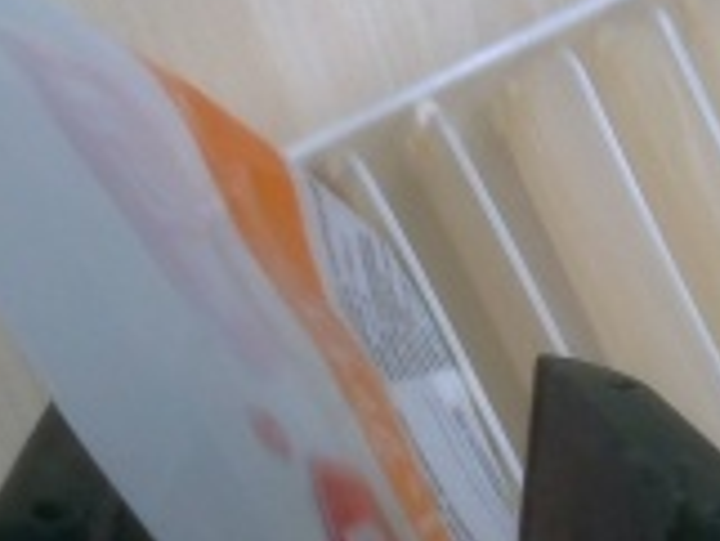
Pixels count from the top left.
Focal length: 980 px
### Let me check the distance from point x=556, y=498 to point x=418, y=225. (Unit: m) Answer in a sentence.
The distance is about 0.176 m.

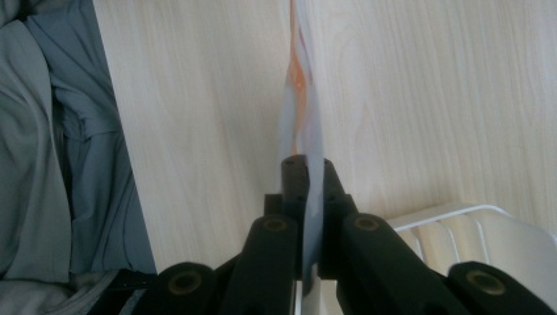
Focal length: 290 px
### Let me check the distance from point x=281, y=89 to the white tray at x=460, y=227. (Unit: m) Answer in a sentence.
The distance is about 0.237 m.

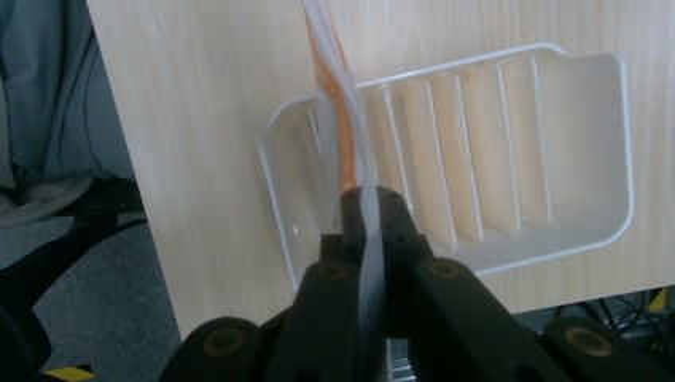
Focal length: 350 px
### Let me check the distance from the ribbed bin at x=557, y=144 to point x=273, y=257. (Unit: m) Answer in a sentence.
The distance is about 0.264 m.

